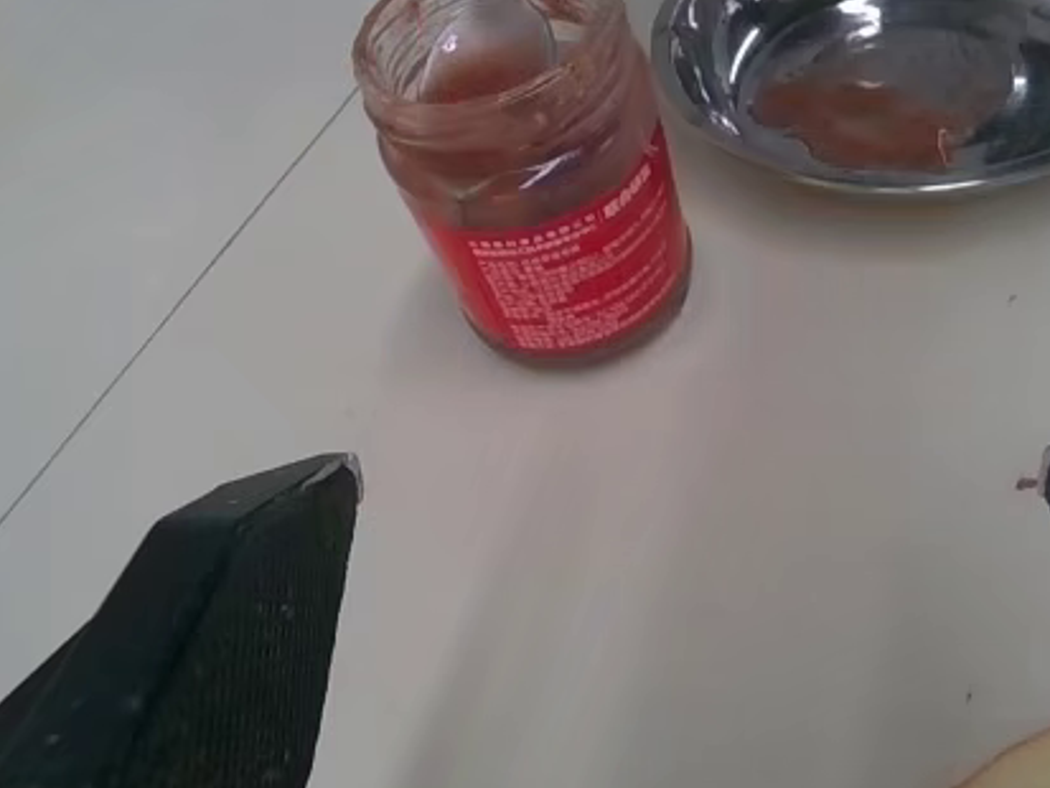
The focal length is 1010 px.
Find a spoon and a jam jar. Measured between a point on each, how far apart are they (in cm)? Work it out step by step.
Spoon: at (499, 44), depth: about 19.9 cm
Jam jar: at (537, 186), depth: about 19.4 cm
Difference across the image: about 3.1 cm
Depth difference = 19.9 - 19.4 = 0.5 cm
Total distance = sqrt(difference across the image^2 + depth difference^2) = sqrt(3.1^2 + 0.5^2) = 3.1 cm
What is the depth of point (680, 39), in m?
0.280
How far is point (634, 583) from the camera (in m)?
0.204
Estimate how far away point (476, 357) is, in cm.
25.0
